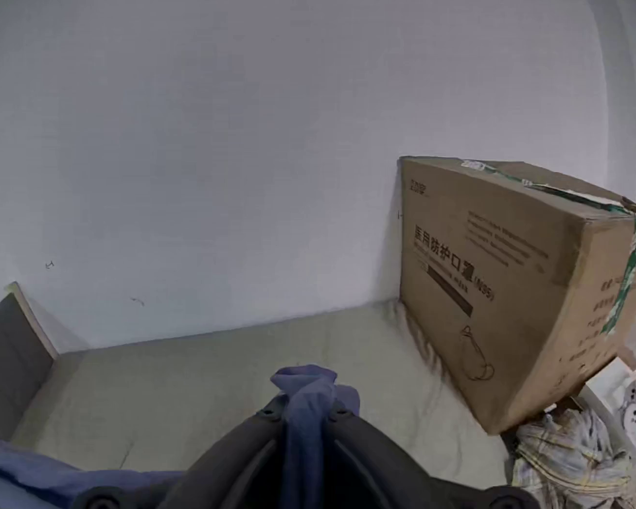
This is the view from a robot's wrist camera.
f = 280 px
1. If I drew a straight line from pixel (284, 335) to pixel (311, 197), how long would it be? Report lengths in mm.
438
2. Find which of pixel (284, 335) and pixel (362, 51) lies farther from the camera.
pixel (284, 335)
3. Pixel (191, 288) is it farther from camera than pixel (118, 458)? Return a boolean.
True
4. Could you estimate how far pixel (311, 197) is from the camera? Report lengths in mm.
801
5. What's the camera's distance to pixel (219, 404)? Report lengths in mm.
605
6. Checking: how far is pixel (246, 124) from my camera right now? Report lengths in mm.
683
7. Straight-line distance, pixel (246, 124) to pixel (362, 51)? Report lengths in mm.
387
